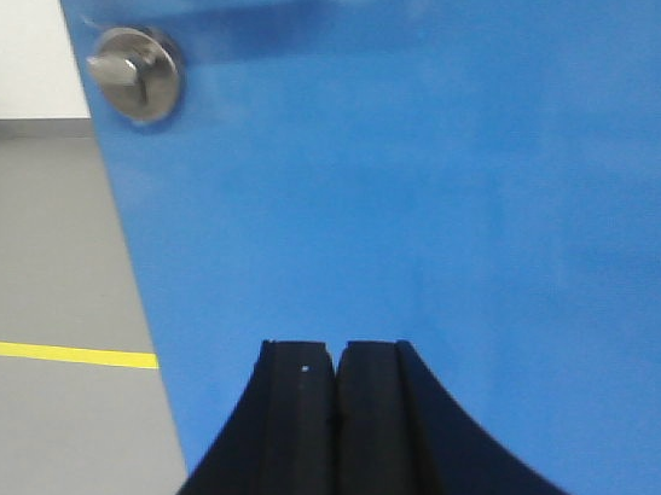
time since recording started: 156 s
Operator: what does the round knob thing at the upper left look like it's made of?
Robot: it looks like it's made of silvery metal.
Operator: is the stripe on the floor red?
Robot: no, it's yellow
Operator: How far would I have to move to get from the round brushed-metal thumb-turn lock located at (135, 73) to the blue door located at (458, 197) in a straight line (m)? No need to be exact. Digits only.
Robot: 0.19
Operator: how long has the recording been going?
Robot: 156 seconds
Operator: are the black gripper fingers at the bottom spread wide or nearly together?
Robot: nearly together
